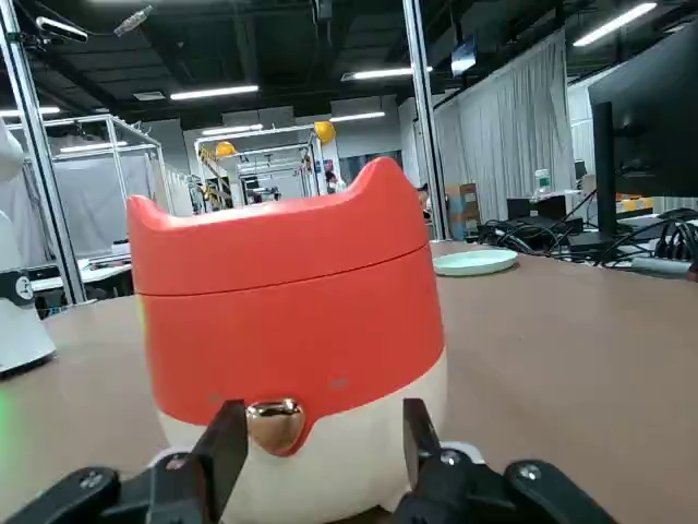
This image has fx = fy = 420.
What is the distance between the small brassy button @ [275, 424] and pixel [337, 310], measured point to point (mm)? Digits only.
54
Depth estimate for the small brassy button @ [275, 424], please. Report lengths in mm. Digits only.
178
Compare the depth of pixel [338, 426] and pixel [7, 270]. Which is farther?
pixel [7, 270]
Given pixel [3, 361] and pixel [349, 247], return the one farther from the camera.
pixel [3, 361]
